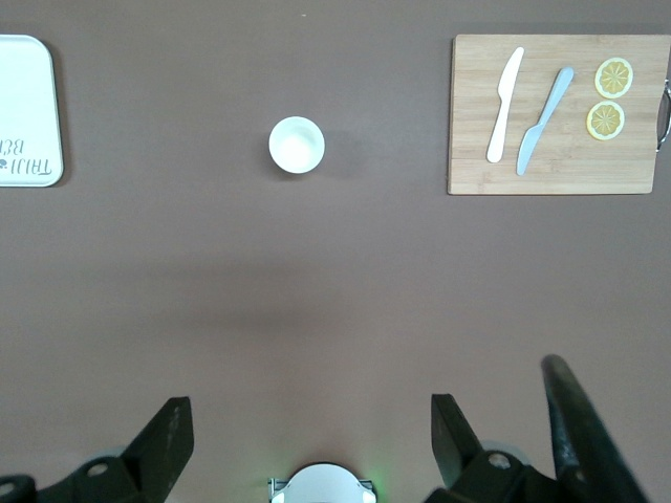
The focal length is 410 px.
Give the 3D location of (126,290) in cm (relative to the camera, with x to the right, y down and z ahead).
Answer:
(-35.2, 6.3, 67.1)

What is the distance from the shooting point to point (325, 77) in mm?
623

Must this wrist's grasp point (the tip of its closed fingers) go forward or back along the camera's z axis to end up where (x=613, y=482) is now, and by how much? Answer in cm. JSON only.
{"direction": "back", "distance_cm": 7.3}

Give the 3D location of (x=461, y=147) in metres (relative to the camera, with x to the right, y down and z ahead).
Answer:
(0.194, -0.166, 0.634)

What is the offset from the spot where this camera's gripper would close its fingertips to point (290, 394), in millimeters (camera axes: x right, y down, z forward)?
(-71, 187, 544)

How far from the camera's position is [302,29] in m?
0.61

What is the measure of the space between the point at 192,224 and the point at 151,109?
0.19 m

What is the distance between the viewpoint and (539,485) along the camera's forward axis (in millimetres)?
100

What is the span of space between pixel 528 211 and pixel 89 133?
71.3 centimetres

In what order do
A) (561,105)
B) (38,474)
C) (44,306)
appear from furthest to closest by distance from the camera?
(38,474)
(44,306)
(561,105)

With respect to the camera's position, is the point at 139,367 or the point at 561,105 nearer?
the point at 561,105

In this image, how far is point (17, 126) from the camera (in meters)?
0.62

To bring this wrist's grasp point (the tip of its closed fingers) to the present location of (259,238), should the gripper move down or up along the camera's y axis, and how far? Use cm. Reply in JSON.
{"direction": "up", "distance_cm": 8.4}

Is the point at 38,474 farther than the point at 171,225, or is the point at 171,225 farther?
the point at 38,474

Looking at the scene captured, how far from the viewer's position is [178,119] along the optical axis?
62.8 cm

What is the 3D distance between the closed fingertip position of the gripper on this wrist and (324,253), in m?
0.51

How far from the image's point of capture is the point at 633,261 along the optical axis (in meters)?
0.68

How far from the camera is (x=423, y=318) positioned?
69.0cm

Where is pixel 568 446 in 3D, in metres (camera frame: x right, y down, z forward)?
(0.060, 0.051, 0.105)

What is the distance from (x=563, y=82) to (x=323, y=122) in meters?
0.38

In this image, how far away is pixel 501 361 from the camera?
2.318 ft

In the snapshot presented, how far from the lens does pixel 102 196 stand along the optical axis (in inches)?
25.39

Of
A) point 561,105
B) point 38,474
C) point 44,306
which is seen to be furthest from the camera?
point 38,474

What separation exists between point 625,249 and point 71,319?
94.1cm

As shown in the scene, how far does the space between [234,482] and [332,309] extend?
37.3 centimetres

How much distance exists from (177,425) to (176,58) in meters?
0.62
